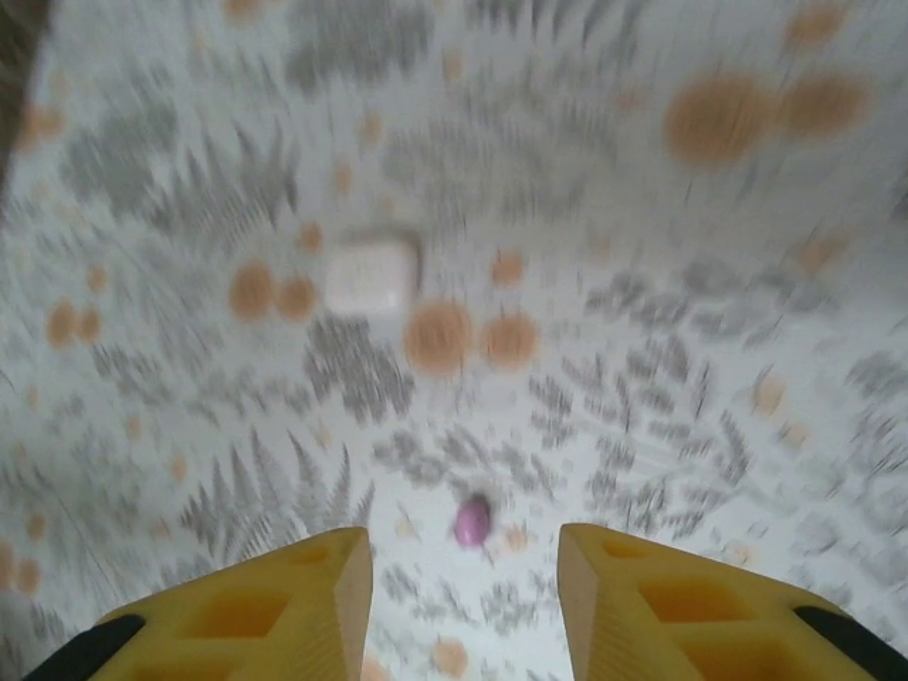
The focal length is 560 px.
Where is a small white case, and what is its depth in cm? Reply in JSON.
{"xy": [373, 273], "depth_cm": 30.4}
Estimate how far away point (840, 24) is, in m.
0.241
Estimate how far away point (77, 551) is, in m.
0.410
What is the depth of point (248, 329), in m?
0.367
